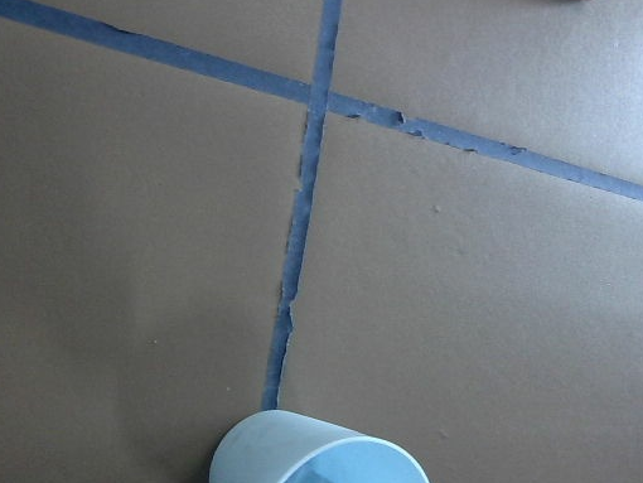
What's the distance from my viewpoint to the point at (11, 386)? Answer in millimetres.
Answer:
It's about 230mm away.
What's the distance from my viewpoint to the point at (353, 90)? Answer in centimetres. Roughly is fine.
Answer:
Estimated at 30cm.
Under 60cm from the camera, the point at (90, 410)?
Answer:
yep
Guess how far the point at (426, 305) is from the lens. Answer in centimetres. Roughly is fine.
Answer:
Around 32cm.
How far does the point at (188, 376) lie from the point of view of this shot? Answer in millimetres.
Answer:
I'd say 262mm.
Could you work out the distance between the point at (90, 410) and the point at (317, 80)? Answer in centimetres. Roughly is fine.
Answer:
They're about 18cm apart.
